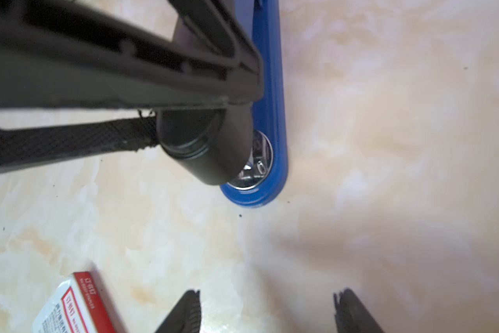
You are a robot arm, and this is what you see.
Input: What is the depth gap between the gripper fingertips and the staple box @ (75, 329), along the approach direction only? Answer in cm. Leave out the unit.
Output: 2.5
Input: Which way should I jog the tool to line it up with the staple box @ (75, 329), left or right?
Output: left
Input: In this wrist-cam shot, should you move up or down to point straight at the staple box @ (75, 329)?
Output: down
